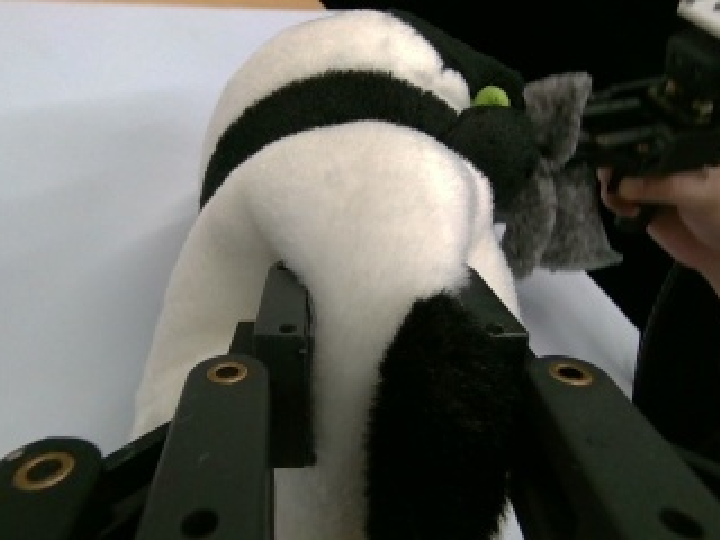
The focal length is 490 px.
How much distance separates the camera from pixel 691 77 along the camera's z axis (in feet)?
1.021

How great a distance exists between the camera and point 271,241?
103mm

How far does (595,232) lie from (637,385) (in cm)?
25.1

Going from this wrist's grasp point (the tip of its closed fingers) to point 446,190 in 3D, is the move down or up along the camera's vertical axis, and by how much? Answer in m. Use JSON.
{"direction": "up", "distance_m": 0.023}

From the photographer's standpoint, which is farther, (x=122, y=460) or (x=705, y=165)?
(x=705, y=165)

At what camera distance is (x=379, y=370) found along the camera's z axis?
8.3cm

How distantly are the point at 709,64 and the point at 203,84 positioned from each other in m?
0.311

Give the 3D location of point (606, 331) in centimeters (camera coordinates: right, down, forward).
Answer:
(25.1, 6.4, 51.7)

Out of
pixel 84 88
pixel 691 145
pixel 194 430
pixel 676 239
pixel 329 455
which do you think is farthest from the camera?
pixel 676 239

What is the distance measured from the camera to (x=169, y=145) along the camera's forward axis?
0.910ft

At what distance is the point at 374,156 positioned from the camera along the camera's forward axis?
0.096 m

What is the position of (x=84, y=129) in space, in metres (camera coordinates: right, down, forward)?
(-0.144, -0.074, 0.245)

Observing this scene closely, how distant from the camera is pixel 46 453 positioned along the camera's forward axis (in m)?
0.056

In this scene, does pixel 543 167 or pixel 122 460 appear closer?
pixel 122 460

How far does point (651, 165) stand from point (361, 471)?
1.010ft

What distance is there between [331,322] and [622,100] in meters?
0.337

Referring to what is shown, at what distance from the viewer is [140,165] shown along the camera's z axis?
0.256m

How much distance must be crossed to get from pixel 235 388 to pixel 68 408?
0.145 metres

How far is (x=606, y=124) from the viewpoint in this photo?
0.342m

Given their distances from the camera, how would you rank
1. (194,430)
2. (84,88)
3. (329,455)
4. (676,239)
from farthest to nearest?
(676,239)
(84,88)
(329,455)
(194,430)

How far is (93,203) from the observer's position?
226mm

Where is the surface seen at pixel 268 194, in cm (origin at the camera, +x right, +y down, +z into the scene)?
(-1.9, -1.5, 9.9)

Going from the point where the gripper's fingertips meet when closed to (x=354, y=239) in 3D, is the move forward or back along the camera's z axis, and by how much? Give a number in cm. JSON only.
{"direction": "back", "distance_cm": 2.5}

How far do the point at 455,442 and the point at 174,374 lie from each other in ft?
0.276

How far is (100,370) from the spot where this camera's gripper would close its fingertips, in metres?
0.133

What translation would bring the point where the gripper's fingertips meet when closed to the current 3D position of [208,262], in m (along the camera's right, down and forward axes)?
(-0.040, -0.010, 0.008)
